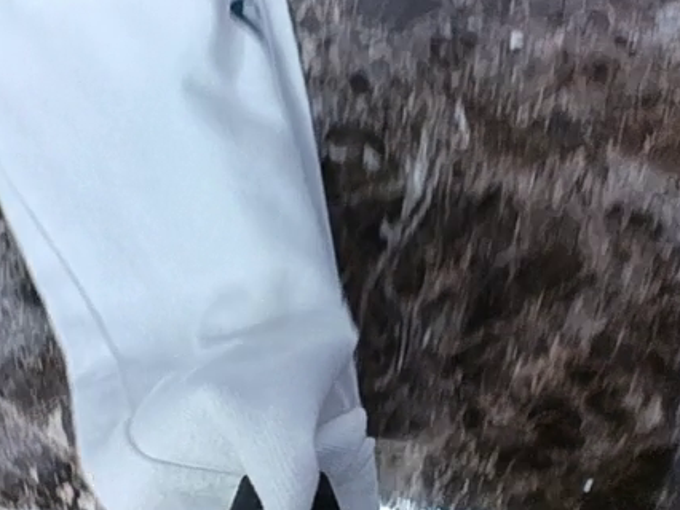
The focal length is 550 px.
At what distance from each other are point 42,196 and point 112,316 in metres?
0.059

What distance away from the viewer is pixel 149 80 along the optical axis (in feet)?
0.573

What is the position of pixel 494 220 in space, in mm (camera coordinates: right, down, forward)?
(45, -10, 157)

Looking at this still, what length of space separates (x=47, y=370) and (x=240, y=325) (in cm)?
9.8

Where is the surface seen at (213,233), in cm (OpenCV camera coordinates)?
(-4.0, -0.7, 17.1)

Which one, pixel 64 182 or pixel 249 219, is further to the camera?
pixel 64 182

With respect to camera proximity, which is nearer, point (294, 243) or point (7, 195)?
point (294, 243)

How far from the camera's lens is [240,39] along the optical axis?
168mm

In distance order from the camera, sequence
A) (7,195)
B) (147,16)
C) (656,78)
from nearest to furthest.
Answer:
1. (656,78)
2. (147,16)
3. (7,195)

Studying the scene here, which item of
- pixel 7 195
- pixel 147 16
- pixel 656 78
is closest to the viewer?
pixel 656 78

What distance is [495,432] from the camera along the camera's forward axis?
152mm

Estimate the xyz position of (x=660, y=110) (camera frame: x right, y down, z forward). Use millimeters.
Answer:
(98, -42, 143)

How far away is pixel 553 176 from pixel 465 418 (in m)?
0.075

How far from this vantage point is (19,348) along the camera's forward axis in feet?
0.673

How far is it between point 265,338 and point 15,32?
0.168 meters

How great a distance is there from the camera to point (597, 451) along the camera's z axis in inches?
5.65

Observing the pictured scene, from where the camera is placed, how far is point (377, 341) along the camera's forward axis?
0.164 meters

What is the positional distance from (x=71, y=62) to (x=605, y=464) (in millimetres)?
233

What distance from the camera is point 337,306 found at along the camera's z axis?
164mm

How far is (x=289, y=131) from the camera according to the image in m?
0.169

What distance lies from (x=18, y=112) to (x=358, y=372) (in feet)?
0.561

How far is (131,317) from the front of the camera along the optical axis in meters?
0.185

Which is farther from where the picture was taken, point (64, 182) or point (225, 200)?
point (64, 182)
